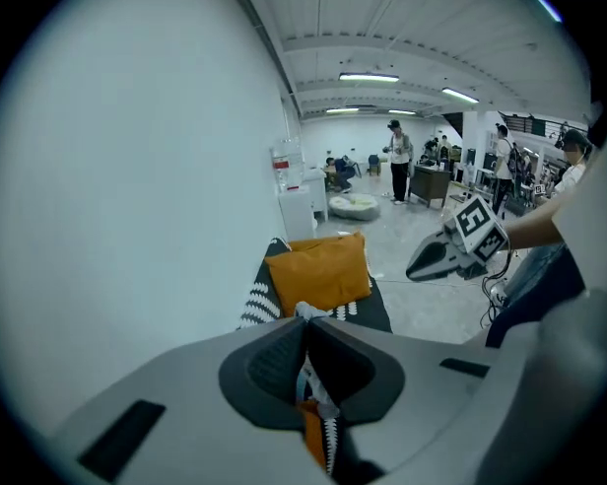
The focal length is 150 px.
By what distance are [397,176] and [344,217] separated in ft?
5.462

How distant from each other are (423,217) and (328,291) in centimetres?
286.7

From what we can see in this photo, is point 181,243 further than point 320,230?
No

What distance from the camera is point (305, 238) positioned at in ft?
5.259

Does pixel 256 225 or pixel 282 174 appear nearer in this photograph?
pixel 256 225

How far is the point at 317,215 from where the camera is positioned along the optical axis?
9.491ft

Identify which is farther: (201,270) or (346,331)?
(201,270)

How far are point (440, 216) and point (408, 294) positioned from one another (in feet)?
7.656

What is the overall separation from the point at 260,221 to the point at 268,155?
27.68 inches

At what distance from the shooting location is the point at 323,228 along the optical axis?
2599mm

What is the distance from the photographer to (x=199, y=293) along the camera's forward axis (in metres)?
0.409

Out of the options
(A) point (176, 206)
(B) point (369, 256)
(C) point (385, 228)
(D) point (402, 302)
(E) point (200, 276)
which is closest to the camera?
(A) point (176, 206)

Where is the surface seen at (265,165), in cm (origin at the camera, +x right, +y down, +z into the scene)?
(-31.5, -64.2, 114.2)

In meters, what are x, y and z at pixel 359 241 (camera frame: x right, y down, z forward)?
(0.329, -0.009, 0.853)

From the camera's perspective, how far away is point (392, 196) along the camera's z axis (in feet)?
11.514

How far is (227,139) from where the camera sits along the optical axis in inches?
23.95

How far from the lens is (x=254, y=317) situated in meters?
0.615

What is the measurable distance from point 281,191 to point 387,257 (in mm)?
1476

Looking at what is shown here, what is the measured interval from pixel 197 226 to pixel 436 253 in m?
0.646

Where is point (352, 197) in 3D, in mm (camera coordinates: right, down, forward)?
(1001, -926, 2922)

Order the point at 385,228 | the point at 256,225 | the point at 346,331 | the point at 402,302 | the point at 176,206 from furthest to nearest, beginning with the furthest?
the point at 385,228
the point at 402,302
the point at 256,225
the point at 176,206
the point at 346,331

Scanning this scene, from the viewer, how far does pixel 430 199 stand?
104.51 inches

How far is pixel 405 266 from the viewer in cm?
153.3
